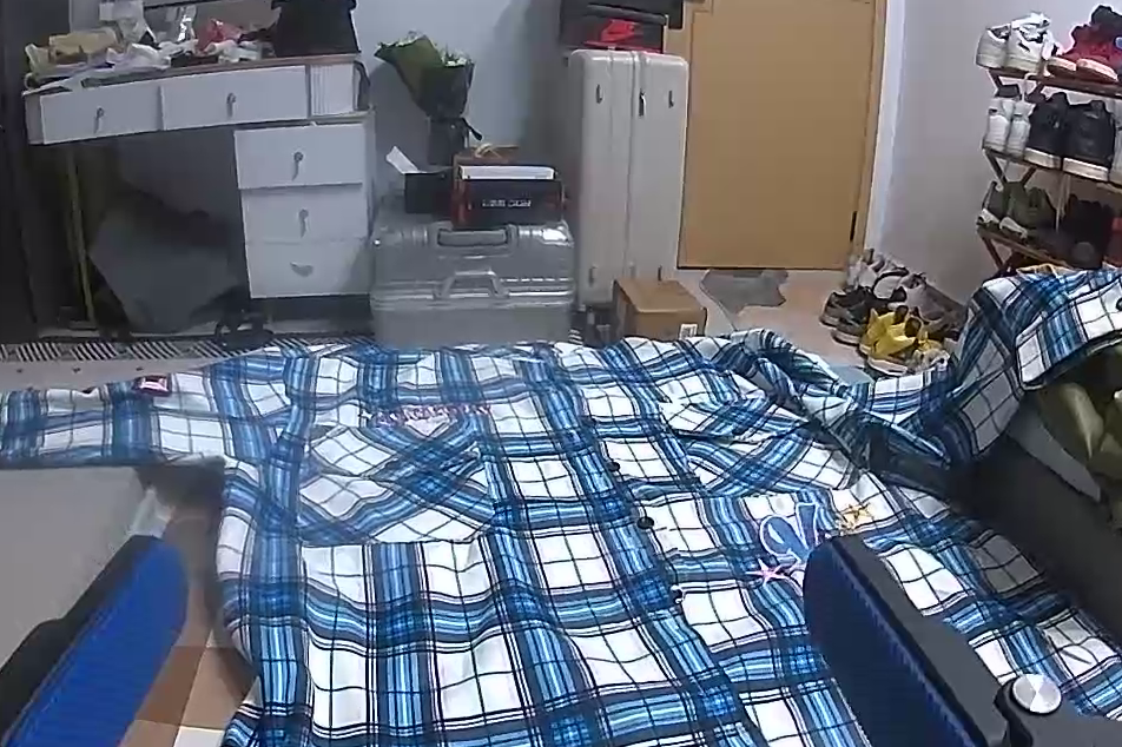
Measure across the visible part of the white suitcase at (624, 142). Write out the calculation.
True size: about 50.8 cm
Edges: (624, 51), (624, 276)
Size in the image = 276 - 51 = 225 px
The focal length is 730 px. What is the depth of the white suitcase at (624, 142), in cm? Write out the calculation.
Depth = focal length * true size / size in the image = 730 * 50.8 / 225 = 164.8 cm
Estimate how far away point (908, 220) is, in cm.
199.9
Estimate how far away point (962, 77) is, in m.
1.663
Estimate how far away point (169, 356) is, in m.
1.642
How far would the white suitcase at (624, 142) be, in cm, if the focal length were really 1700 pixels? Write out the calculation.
Depth = focal length * true size / size in the image = 1700 * 50.8 / 225 = 383.8 cm
